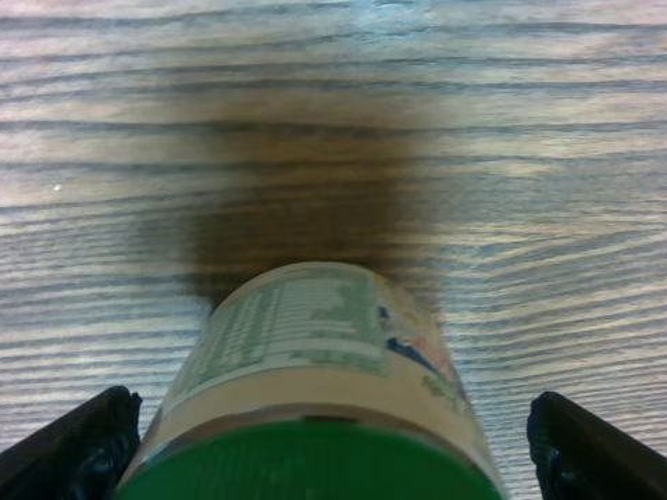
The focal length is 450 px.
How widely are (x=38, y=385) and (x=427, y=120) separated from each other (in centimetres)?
12.9

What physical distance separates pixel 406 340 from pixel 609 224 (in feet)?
0.226

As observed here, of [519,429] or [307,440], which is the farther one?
[519,429]

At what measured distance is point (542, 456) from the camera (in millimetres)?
90

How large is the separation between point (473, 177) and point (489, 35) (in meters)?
0.032

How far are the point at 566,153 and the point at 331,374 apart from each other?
0.082m

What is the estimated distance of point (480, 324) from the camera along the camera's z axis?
0.124m

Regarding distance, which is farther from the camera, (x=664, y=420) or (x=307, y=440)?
(x=664, y=420)

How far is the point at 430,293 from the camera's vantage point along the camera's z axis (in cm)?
12.1

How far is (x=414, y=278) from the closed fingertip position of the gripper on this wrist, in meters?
0.041

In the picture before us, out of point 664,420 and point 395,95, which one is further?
point 664,420

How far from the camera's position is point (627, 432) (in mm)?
136

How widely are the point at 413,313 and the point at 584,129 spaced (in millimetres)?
61

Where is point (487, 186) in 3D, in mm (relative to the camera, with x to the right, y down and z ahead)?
(38, -16, 111)

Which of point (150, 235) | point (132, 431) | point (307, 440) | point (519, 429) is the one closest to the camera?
point (307, 440)

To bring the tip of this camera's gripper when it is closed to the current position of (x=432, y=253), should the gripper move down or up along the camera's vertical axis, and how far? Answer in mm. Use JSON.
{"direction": "up", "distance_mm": 33}

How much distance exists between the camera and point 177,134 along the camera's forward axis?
10.7cm

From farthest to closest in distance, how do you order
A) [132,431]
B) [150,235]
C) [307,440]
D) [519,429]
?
[519,429]
[150,235]
[132,431]
[307,440]

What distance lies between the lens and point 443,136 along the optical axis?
4.22 inches

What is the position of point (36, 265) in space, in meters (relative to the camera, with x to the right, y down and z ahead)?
(-0.077, 0.004, 0.118)

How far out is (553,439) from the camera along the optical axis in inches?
3.35

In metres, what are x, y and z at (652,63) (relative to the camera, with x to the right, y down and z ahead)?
(0.074, -0.043, 0.101)

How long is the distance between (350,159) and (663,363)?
0.109 metres

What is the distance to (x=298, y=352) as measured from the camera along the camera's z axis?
74 millimetres

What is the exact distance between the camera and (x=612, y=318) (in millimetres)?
123

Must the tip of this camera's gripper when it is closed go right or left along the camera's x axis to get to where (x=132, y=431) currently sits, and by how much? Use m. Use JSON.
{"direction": "left", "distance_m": 0.044}

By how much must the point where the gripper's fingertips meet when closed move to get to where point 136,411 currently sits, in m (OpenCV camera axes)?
(-0.045, 0.001, 0.004)
